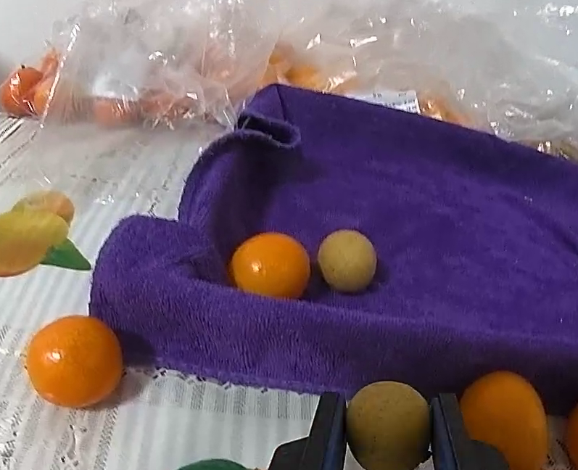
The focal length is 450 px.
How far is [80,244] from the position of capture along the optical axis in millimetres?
208

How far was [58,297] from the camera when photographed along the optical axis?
0.593 feet

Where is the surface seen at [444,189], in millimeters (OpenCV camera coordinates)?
(104, -32, 289)

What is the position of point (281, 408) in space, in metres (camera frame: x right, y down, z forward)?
(-0.004, 0.062, 0.154)

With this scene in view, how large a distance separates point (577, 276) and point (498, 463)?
0.213 meters

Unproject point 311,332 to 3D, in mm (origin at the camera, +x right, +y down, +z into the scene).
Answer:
(7, 32, 144)

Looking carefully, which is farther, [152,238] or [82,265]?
[82,265]

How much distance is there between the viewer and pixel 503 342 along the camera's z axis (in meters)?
0.142

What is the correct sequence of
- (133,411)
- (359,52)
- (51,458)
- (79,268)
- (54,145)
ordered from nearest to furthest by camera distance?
(51,458) < (133,411) < (79,268) < (54,145) < (359,52)

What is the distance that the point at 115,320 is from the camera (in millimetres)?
156

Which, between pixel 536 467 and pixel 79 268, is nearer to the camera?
pixel 536 467

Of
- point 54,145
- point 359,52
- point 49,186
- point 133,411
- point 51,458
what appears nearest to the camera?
point 51,458

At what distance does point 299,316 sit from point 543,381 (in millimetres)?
99

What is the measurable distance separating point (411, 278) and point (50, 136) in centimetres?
26.5

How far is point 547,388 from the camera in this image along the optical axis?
0.485ft

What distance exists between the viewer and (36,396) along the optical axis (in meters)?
0.142

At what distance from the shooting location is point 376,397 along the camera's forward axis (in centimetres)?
10.2

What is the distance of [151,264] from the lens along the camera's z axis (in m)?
0.148

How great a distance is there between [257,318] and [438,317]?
0.094m

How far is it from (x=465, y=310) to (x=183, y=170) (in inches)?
7.18

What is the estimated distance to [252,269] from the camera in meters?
0.170

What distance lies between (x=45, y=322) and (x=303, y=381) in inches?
4.48
